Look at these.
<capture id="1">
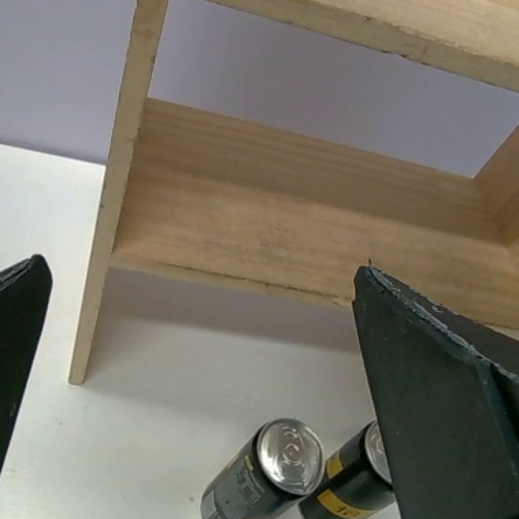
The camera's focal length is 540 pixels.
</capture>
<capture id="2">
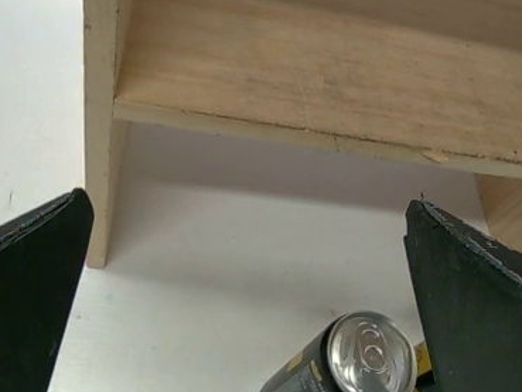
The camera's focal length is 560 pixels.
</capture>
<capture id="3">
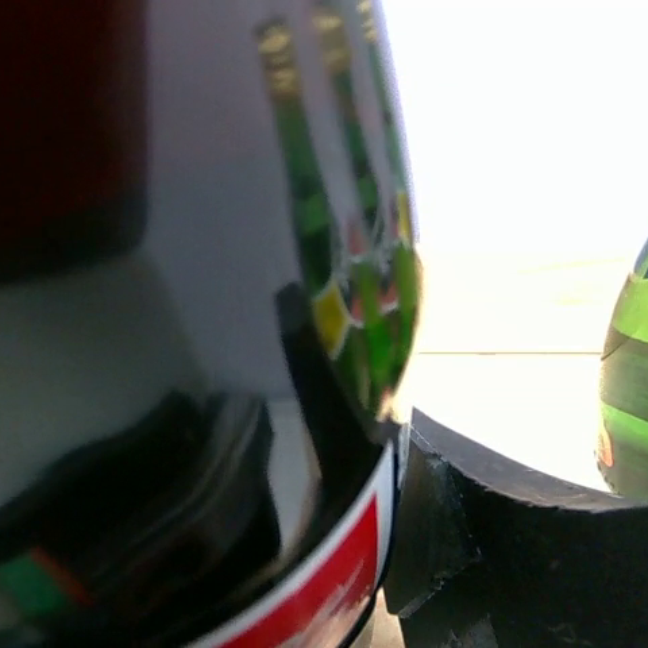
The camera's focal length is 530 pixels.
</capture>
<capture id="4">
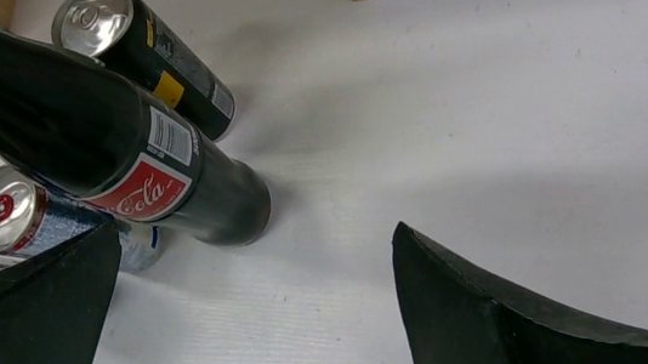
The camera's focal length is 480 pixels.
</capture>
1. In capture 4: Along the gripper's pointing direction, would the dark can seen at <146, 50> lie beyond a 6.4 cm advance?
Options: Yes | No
Yes
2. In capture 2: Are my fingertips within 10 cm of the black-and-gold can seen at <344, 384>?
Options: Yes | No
No
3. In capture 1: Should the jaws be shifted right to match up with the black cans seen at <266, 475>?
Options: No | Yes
Yes
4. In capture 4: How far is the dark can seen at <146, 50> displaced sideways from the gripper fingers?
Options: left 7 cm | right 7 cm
left 7 cm
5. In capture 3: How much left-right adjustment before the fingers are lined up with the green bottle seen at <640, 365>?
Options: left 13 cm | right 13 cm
right 13 cm
